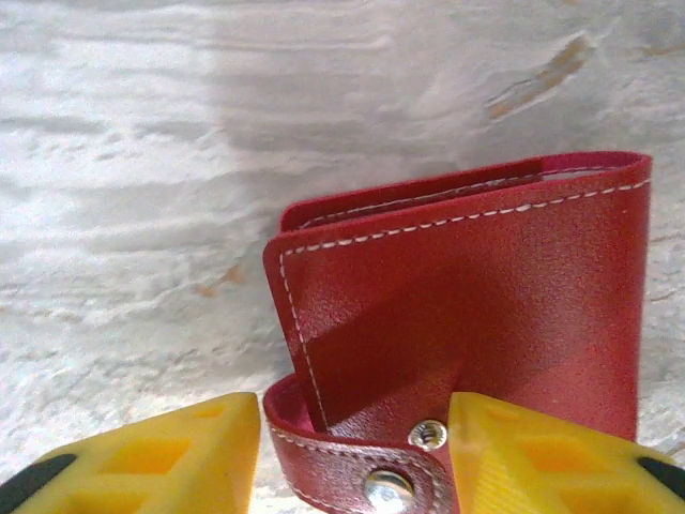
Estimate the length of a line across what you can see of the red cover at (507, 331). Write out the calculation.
Actual span ≈ 7.5 cm
Opposite edges: (284, 331), (639, 331)
Apparent span = 639 - 284 = 355 px
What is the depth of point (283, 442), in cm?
8.3
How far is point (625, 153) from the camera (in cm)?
8.2
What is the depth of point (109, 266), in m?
0.09
